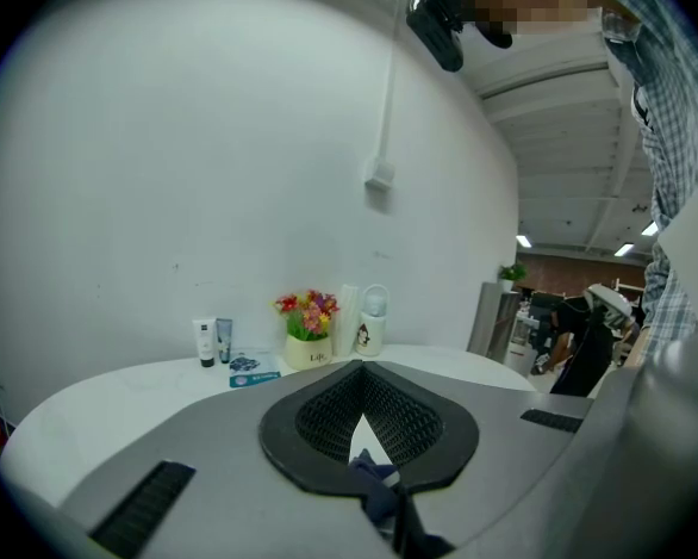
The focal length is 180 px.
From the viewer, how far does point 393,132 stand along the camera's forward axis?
21.80 inches

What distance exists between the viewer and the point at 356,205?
1.774ft

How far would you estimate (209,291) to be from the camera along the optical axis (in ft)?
1.272

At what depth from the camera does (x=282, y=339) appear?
496 mm

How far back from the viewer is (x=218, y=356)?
363 mm

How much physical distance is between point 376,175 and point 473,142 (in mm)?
978

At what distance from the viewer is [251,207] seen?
40.6 cm

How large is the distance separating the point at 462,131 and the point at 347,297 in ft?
3.926

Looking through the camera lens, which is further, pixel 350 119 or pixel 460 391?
pixel 350 119

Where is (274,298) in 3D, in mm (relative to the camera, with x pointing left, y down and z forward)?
(202, 53, 471)

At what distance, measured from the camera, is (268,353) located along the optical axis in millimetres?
454

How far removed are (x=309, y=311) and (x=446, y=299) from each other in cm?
76.2

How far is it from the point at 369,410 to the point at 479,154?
1.500 meters

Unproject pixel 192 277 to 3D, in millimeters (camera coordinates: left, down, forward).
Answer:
(382, -3, 363)

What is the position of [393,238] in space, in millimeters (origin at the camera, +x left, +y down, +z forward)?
(-163, -148, 633)

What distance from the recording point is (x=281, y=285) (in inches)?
18.70

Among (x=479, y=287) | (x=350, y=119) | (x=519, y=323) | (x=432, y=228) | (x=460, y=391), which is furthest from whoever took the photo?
(x=519, y=323)

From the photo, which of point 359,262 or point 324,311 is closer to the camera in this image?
point 324,311

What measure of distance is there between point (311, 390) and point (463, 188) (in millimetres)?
1133

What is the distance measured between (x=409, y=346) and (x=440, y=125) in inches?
41.67

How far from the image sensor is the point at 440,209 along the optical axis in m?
0.738

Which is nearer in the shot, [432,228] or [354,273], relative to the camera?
[354,273]

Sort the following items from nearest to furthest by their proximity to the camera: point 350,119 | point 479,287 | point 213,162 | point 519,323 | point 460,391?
point 460,391 → point 213,162 → point 350,119 → point 479,287 → point 519,323
